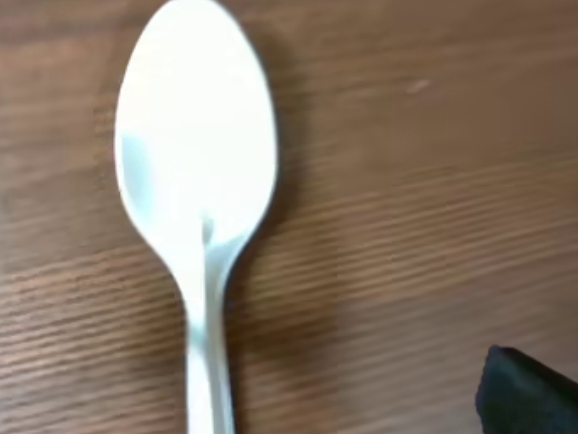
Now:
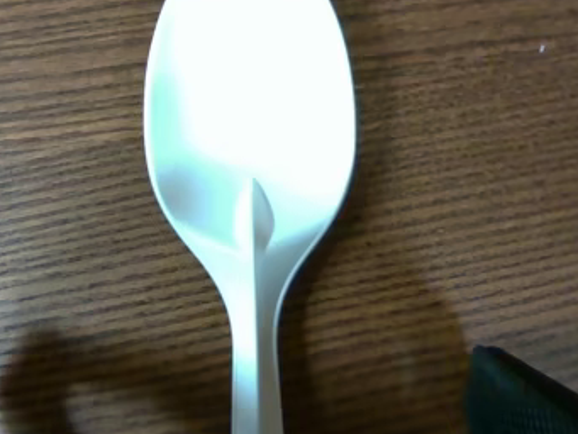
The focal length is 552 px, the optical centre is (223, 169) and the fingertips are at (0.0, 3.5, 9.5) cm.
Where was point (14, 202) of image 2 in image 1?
[16, 215]
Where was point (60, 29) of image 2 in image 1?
[47, 78]
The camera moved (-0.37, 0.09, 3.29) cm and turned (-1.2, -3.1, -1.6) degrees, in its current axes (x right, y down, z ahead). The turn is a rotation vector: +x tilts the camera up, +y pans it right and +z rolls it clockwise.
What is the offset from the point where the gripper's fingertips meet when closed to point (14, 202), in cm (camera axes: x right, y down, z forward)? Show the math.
Match in image 1: (16, 215)
Lens distortion: small
With the camera's turn undone = (16, 215) rotated by (1.2, 3.1, 1.6) degrees = (49, 197)
Shift in x = 49 - 14 = 35 px
Pixels from centre = 49 - 223 = -174 px
Depth = (focal length × move right - pixels from centre × move ahead) / shift = (552 × (-0.37) - (-174) × 3.29) / 35 = (-204.24 - (-572.46)) / 35 = 368.22 / 35 = 10.5 cm
Right of the camera = (x - centre x) × depth / focal length = (14 - 223) × 10.5 / 552 = -4.0 cm
Down from the camera = (y - centre y) × depth / focal length = (202 - 169) × 10.5 / 552 = 0.6 cm
Offset = (right, down, depth) - fingertips = (-4.0, 0.6, 10.5) - (0.0, 3.5, 9.5) = (-4.0, -2.9, 1.0) cm
Between the fingers? no
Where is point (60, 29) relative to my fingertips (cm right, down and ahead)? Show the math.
Match in image 1: (47, 78)
Lens distortion: small
With the camera's turn undone = (47, 78) rotated by (1.2, 3.1, 1.6) degrees = (82, 63)
Shift in y = 63 - 29 = 34 px
Pixels from centre = 63 - 169 = -106 px
Depth = (focal length × move down - pixels from centre × move ahead) / shift = (552 × 0.09 - (-106) × 3.29) / 34 = (49.68 - (-348.74)) / 34 = 398.42 / 34 = 11.7 cm
Right of the camera = (x - centre x) × depth / focal length = (60 - 223) × 11.7 / 552 = -3.5 cm
Down from the camera = (y - centre y) × depth / focal length = (29 - 169) × 11.7 / 552 = -3.0 cm
Offset = (right, down, depth) - fingertips = (-3.5, -3.0, 11.7) - (0.0, 3.5, 9.5) = (-3.5, -6.5, 2.2) cm
Between the fingers? no
